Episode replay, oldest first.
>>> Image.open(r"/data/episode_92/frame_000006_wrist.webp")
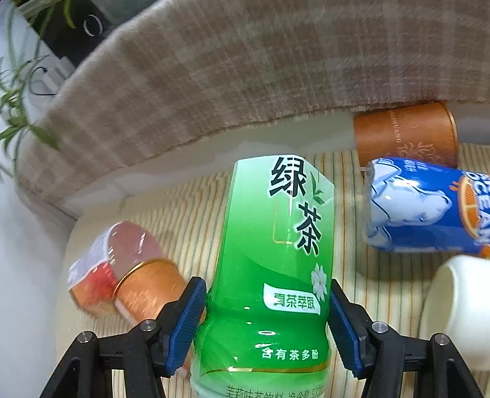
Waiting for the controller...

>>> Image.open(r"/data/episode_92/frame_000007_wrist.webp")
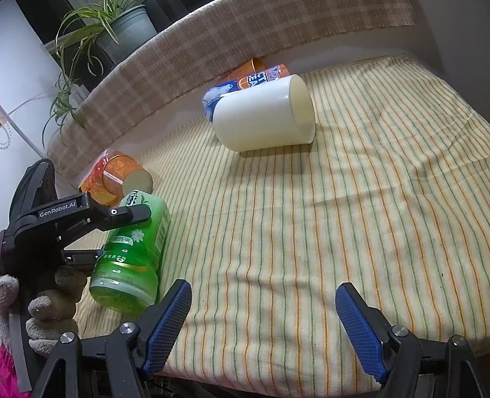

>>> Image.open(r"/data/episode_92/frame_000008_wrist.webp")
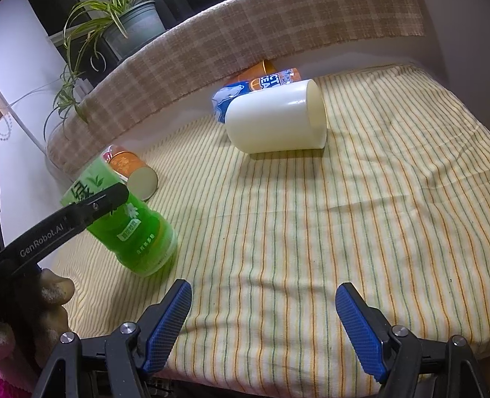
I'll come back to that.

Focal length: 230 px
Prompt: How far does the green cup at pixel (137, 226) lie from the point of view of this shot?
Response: roughly 18.4 cm

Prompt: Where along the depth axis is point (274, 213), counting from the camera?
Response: roughly 20.4 cm

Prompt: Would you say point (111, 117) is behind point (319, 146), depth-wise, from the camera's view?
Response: yes

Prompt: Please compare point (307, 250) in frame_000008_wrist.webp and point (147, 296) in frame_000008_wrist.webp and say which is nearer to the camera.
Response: point (307, 250) in frame_000008_wrist.webp

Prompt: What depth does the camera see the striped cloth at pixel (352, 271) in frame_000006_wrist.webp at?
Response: roughly 15.6 cm

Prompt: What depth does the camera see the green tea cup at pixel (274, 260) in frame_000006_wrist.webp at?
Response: roughly 8.6 cm

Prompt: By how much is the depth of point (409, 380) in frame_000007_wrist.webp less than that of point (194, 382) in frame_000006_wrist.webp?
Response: 3.2 cm

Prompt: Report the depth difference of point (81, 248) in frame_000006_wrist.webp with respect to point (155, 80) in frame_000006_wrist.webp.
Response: roughly 17.4 cm

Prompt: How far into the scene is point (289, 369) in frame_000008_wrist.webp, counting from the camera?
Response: roughly 11.4 cm

